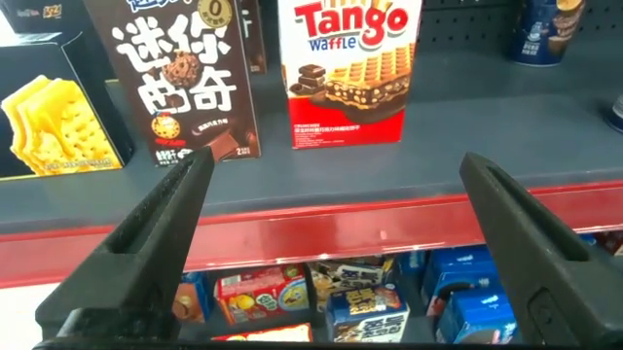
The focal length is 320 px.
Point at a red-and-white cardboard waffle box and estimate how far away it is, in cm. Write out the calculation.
Pixel: (351, 67)
Edge pixels: (282, 74), (412, 74)
Size in the image = 412 - 282 = 130 px
Actual size ≈ 10.1 cm
Depth = focal length × actual size / size in the image = 320 × 10.1 / 130 = 24.9 cm
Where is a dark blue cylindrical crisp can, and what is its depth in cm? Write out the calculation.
Pixel: (550, 28)
Edge pixels: (519, 21), (571, 37)
Size in the image = √((571 - 519)² + (37 - 21)²) = 54 px
Actual size ≈ 6.4 cm
Depth = focal length × actual size / size in the image = 320 × 6.4 / 54 = 37.9 cm
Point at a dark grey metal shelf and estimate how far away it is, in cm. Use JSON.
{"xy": [427, 159], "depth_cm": 26.9}
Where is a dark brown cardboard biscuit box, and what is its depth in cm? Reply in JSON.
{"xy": [185, 79], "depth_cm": 22.5}
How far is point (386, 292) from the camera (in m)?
0.457
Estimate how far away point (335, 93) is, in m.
0.254
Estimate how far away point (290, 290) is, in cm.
56.7
